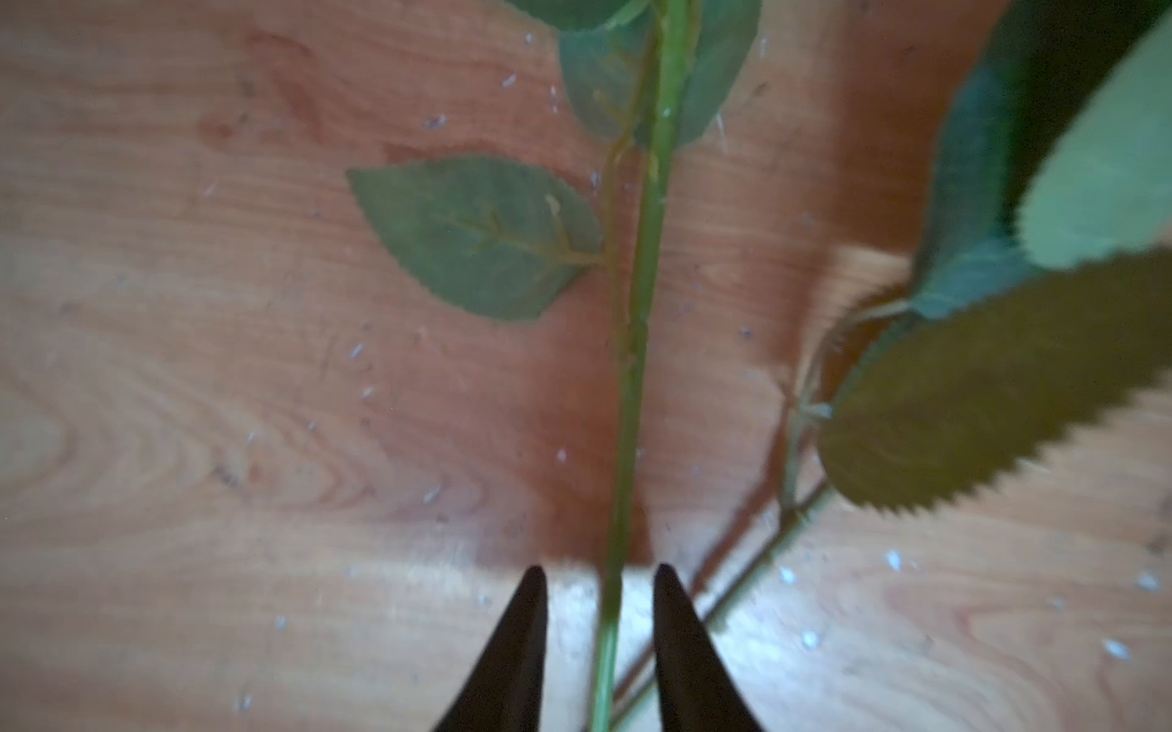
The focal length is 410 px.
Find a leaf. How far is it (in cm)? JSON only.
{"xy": [486, 227], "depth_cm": 9.2}
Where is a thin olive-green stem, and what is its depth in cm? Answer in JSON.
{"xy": [677, 39], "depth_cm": 8.5}
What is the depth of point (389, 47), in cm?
8.9
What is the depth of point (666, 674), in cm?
7.2
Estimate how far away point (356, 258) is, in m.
0.094
